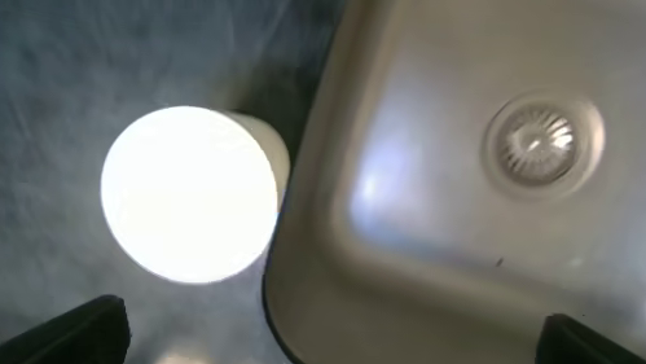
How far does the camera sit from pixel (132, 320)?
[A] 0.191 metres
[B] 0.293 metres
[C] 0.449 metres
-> B
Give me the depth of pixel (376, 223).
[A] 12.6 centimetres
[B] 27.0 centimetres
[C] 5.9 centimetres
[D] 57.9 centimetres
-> B
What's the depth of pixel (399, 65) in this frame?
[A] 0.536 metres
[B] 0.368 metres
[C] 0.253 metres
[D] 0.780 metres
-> C
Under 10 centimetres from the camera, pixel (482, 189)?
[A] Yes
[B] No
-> B
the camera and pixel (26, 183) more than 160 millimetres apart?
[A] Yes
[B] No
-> A
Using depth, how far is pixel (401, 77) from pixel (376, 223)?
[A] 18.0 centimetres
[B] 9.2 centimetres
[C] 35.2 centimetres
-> B
